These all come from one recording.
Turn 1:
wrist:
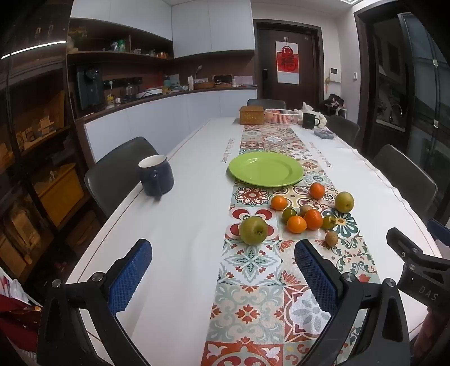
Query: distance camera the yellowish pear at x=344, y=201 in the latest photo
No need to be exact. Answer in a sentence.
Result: The z-distance from the camera to the yellowish pear at x=344, y=201 in the latest photo is 307 millimetres.
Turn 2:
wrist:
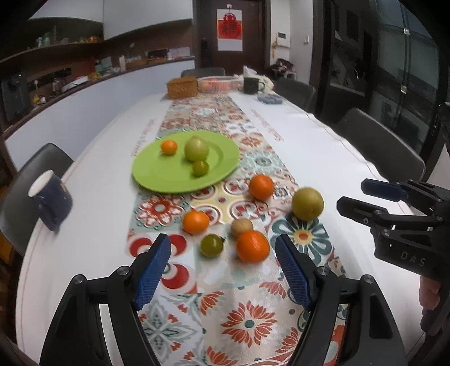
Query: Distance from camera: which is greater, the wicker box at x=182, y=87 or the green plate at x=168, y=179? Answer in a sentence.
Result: Seen from the camera, of the wicker box at x=182, y=87 and the green plate at x=168, y=179 the further one is the wicker box.
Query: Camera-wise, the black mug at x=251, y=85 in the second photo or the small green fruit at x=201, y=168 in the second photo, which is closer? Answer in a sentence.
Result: Of the black mug at x=251, y=85 in the second photo and the small green fruit at x=201, y=168 in the second photo, the camera is closer to the small green fruit.
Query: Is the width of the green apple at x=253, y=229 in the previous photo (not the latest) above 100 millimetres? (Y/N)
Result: N
